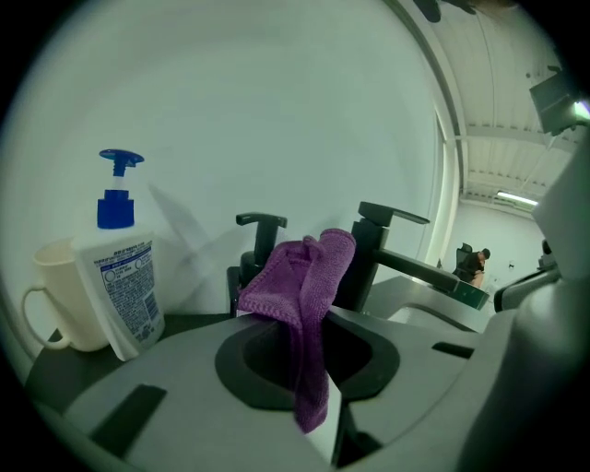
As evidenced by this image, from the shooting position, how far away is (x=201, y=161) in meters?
0.117

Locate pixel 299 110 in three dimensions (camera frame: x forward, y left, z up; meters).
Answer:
(0.149, -0.002, 0.169)

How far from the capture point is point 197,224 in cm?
13.2

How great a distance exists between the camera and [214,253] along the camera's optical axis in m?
0.148

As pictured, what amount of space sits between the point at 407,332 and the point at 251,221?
0.129m

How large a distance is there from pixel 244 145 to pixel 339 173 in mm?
147

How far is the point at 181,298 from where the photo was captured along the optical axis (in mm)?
136

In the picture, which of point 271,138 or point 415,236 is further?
point 415,236

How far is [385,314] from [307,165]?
312 mm

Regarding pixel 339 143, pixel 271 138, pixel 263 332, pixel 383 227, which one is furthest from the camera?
pixel 339 143

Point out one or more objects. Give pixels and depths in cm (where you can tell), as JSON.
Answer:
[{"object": "black pump dispenser", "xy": [259, 241], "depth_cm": 13.4}, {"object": "cloth", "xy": [301, 286]}, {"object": "blue pump", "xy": [116, 211]}]

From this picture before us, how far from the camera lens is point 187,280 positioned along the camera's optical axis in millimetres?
137

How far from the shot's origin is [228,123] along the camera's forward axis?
11.8 centimetres

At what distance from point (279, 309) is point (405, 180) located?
1.533 feet

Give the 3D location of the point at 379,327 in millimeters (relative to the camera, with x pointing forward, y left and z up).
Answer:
(61, -44, -49)

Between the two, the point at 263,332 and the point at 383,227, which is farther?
the point at 383,227

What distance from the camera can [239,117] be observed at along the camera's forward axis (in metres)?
0.121

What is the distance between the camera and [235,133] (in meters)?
0.125
